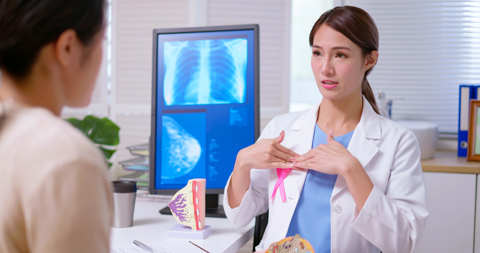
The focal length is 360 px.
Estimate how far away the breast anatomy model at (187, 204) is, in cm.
134.4
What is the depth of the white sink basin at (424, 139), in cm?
213.3
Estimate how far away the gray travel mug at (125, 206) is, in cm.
142.2
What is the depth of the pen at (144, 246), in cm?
118.9
